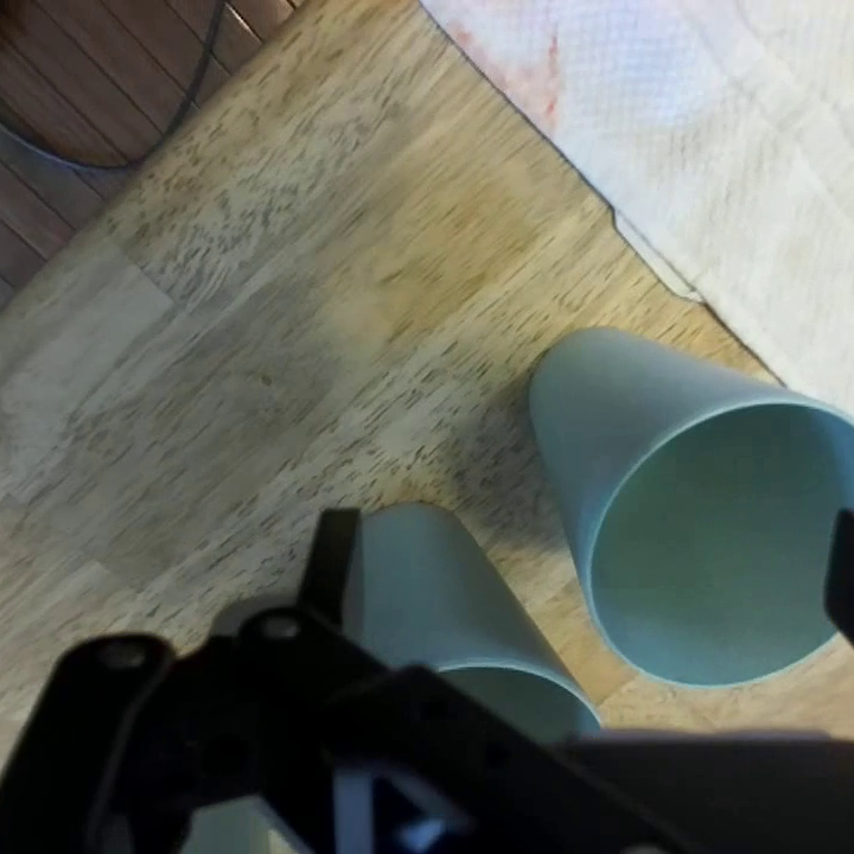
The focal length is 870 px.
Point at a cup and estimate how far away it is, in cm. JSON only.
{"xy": [706, 466], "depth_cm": 30.8}
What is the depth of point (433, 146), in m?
0.304
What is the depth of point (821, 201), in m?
0.331
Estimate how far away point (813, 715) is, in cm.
43.7
